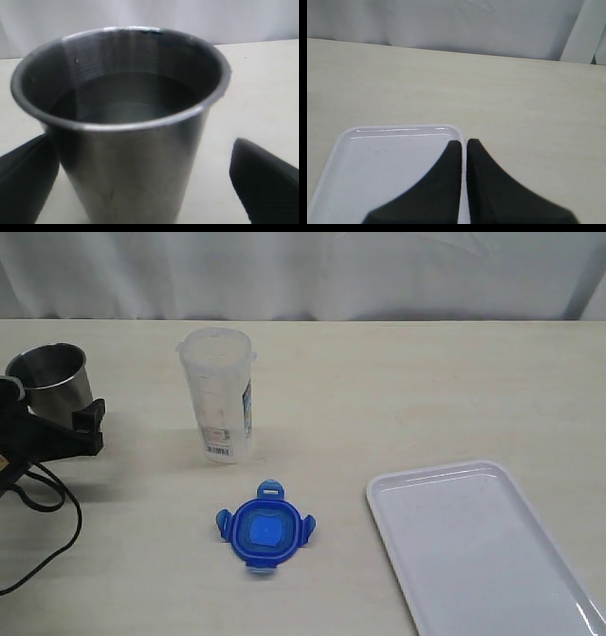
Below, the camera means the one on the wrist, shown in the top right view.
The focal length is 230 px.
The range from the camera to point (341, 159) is 0.34 meters.
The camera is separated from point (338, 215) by 0.28 meters.
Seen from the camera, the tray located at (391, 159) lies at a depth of 0.35 meters.
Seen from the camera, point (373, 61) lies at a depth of 0.60 meters.
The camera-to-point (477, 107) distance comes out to 0.47 meters.
